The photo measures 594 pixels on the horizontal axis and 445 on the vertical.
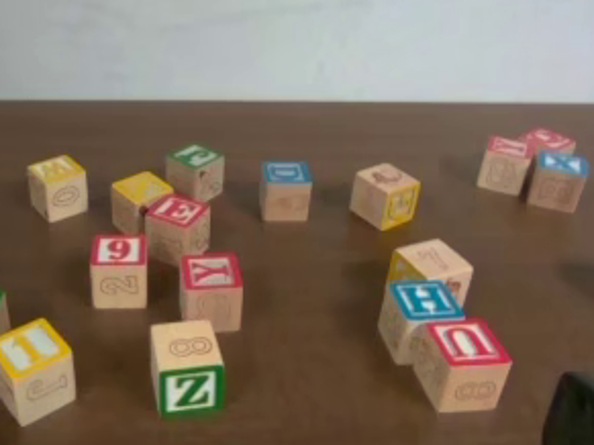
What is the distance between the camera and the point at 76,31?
1.834ft

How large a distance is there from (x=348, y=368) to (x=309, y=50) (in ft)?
1.137

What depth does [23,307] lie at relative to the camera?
0.355 m

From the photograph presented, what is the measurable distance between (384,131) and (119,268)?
1.035 feet

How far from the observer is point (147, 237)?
40.0 centimetres

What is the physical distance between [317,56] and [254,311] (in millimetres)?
312

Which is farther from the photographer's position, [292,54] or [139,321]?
[292,54]

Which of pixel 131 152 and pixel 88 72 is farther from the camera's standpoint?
pixel 88 72

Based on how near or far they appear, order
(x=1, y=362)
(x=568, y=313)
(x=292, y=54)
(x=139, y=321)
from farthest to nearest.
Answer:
(x=292, y=54)
(x=568, y=313)
(x=139, y=321)
(x=1, y=362)

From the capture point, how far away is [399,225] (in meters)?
0.468

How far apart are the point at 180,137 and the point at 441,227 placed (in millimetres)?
220

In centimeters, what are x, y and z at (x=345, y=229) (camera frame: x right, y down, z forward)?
(3.1, 0.4, 45.6)

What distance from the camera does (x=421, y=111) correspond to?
0.642m

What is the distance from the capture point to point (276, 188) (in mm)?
442

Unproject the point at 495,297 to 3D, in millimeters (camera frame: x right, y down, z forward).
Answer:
(113, 43, 415)

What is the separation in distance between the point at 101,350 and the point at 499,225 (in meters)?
0.285

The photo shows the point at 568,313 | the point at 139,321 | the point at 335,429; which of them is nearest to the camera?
the point at 335,429

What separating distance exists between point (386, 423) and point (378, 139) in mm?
304

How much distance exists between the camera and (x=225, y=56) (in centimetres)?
59.6

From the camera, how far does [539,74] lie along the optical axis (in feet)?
2.169

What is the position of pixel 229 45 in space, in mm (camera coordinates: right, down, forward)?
(-61, -159, 592)

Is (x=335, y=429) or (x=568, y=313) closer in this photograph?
(x=335, y=429)

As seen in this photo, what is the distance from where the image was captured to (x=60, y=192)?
0.421 meters
